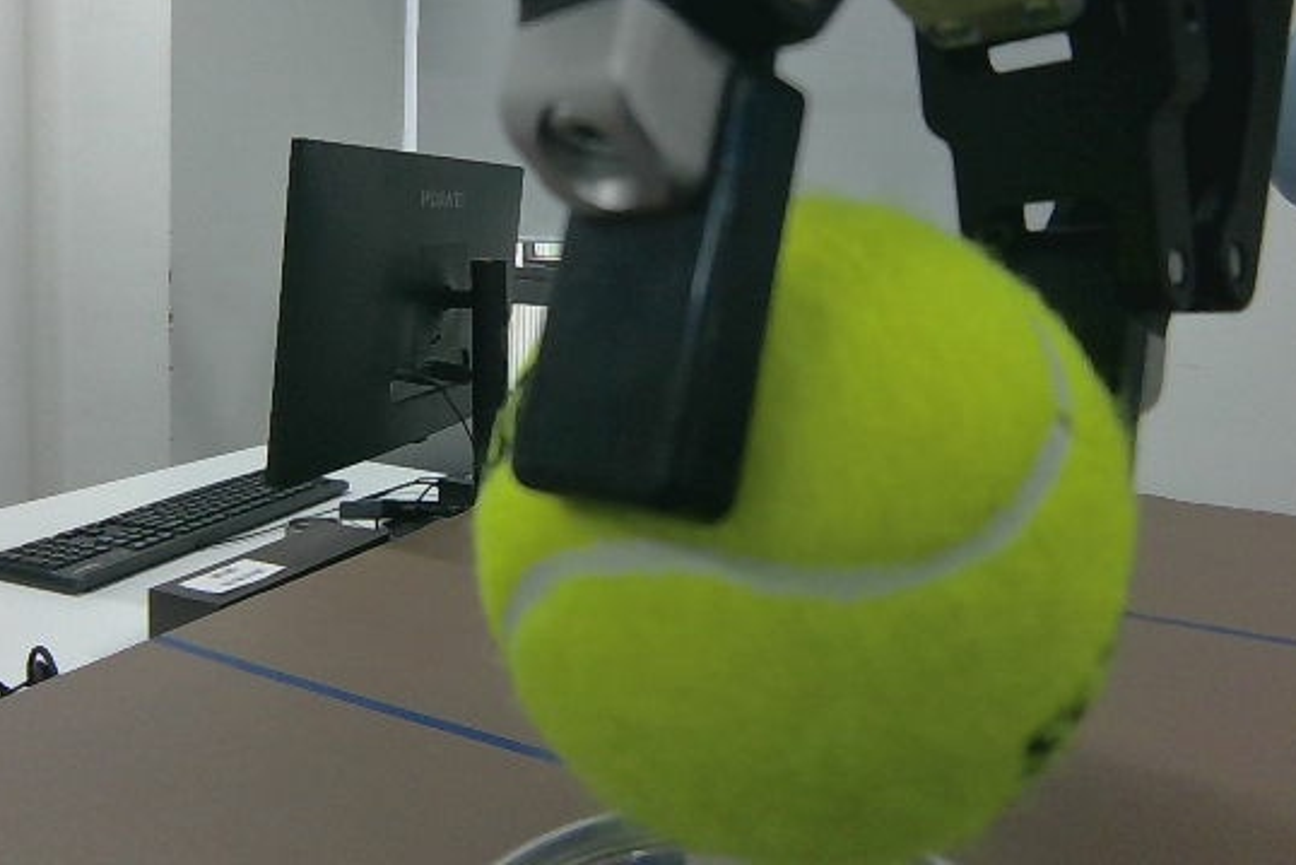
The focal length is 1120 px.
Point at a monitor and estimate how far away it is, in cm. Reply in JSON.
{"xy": [398, 237], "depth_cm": 114.0}
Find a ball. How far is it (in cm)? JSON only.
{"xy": [832, 673], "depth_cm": 9.0}
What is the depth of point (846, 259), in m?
0.101
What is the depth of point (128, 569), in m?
1.140
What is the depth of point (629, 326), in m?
0.094
